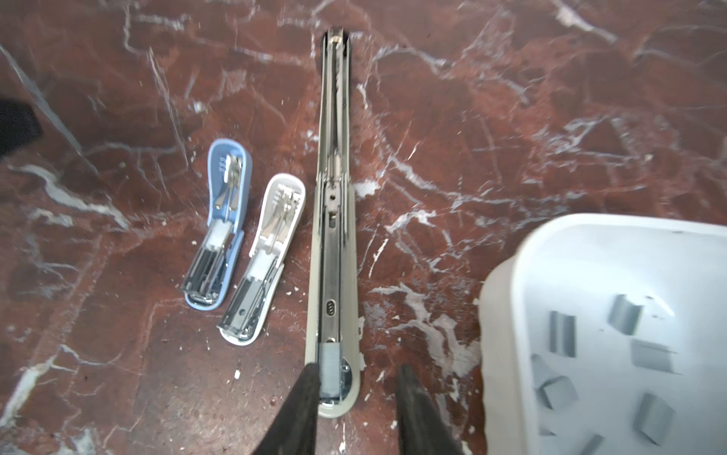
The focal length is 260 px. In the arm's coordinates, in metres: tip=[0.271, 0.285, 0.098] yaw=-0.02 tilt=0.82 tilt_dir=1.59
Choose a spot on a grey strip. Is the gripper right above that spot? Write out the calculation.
Grey strip: pixel (561, 321)
Where the gripper would land: (355, 355)
Offset right in the picture ≈ 0.145 m
Offset up in the picture ≈ 0.020 m
Picture right, in the arm's axes = (cos(yaw), sin(yaw)) = (cos(-0.02), sin(-0.02)) = (1.000, -0.020)
Picture up, in the arm's axes = (-sin(yaw), cos(yaw)) = (0.020, 1.000)
Move = offset right × picture right + offset up × picture up = 0.145 × (1.000, -0.020) + 0.020 × (0.020, 1.000) = (0.145, 0.017) m
Goal = tip + move = (0.271, 0.285) + (0.145, 0.017) = (0.416, 0.302) m
Length of the move = √(0.145² + 0.017²) = 0.146 m
Lined up (within 0.02 m)? 0.146 ≥ 0.02, so no
